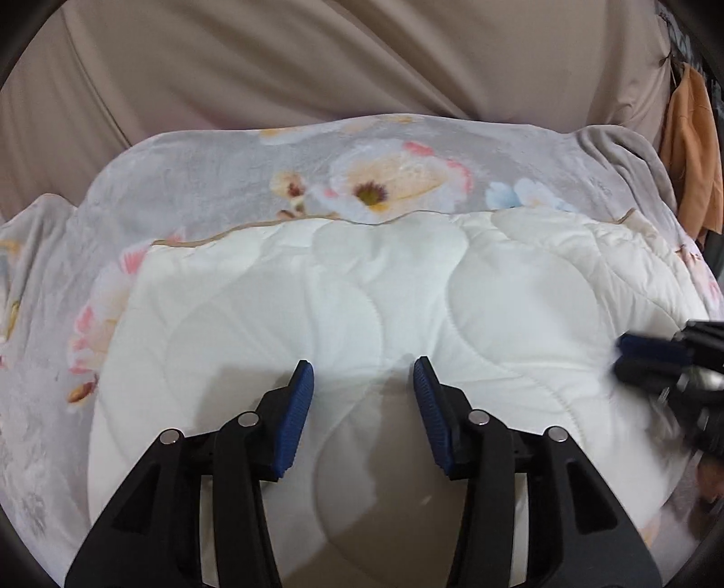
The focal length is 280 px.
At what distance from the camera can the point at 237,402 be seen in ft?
0.366

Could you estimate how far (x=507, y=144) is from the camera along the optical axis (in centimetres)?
36.3

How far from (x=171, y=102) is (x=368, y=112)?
12.96 inches

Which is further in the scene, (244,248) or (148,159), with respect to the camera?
(148,159)

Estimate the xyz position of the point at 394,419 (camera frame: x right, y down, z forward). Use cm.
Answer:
(1.4, 5.0, 10.6)

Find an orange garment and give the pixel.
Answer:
[693,158]

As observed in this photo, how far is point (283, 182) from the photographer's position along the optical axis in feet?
0.978

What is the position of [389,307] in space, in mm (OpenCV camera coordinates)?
(14, 6, 138)

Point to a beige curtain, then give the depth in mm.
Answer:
[317, 59], 294 mm

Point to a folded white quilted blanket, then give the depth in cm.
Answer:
(362, 308), 13.8 cm

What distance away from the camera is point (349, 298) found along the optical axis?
142mm

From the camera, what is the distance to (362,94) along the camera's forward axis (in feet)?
1.176

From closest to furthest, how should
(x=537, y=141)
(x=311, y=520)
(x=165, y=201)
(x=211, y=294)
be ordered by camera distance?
(x=311, y=520) → (x=211, y=294) → (x=165, y=201) → (x=537, y=141)

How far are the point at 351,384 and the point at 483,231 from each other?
13.4 centimetres

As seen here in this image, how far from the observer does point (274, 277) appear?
0.152 meters

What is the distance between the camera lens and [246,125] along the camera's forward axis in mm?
362

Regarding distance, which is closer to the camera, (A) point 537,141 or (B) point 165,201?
(B) point 165,201

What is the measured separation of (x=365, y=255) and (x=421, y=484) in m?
0.122

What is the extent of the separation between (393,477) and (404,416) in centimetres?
2.6

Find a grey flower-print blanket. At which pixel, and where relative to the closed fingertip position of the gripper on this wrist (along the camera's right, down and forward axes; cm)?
(254, 168), offset (-14.0, -20.3, 19.2)

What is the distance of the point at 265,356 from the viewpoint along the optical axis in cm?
12.6
